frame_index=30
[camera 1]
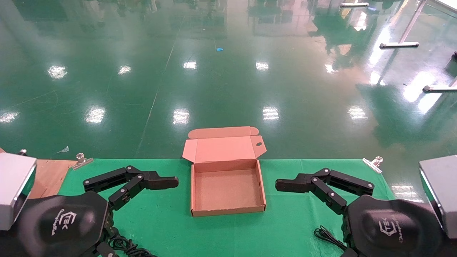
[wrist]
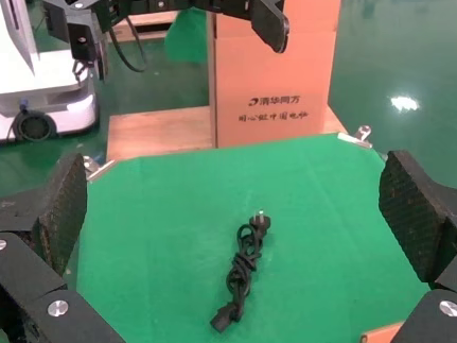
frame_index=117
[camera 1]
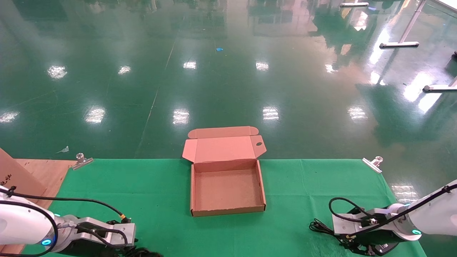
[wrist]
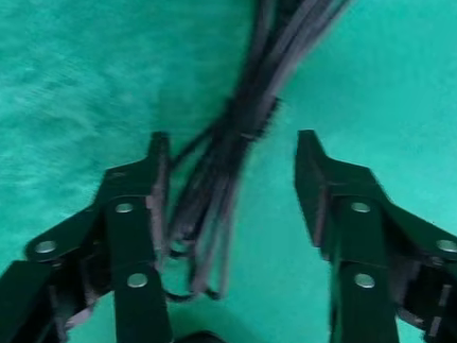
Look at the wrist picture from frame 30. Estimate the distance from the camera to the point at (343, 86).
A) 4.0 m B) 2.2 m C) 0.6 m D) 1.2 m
B
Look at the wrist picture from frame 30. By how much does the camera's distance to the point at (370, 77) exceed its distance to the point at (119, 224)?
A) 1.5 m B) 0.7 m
A
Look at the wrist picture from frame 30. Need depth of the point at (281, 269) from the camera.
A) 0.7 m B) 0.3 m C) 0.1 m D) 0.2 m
A
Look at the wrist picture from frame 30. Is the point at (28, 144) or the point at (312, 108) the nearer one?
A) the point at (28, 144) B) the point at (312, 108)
B
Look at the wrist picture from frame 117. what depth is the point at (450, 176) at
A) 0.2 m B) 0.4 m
A
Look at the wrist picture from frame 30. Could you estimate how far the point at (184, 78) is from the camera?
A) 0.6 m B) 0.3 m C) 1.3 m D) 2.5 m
D
